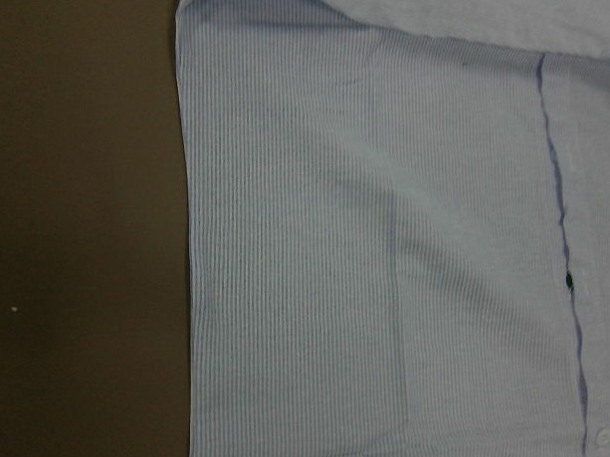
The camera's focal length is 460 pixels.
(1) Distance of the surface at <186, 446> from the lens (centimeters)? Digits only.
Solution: 26.3
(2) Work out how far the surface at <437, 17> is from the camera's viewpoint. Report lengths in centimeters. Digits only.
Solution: 33.3
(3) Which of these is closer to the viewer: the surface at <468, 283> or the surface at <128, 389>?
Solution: surface at <128, 389>
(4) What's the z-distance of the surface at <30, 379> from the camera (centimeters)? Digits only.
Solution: 24.8
